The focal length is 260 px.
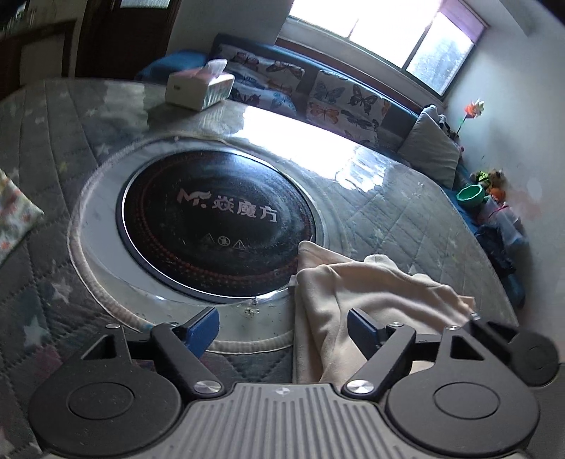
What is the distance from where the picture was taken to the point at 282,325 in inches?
8.18

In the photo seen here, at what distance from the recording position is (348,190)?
40.0 centimetres

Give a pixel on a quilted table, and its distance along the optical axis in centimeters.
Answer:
[406,219], 42.1 centimeters

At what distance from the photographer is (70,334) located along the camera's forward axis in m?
0.131

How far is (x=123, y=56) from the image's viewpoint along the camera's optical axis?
1.391 m

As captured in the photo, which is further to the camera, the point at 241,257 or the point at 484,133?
the point at 484,133

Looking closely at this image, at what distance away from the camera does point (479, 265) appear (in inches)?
17.53

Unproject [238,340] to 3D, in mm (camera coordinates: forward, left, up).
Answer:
(184, 32, -69)

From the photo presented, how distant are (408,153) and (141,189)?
7.137 ft

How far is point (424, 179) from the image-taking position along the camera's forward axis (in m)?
0.645

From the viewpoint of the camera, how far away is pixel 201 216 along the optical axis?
0.254 meters

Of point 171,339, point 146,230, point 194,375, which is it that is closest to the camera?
point 194,375

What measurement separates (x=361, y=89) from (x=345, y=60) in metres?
0.799

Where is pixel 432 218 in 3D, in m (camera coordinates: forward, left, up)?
(0.480, -0.315, 0.062)

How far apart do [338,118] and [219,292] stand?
175.5 centimetres

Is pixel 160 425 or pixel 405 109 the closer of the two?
pixel 160 425

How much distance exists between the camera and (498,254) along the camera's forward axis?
4.008 ft

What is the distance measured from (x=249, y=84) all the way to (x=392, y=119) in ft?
3.821
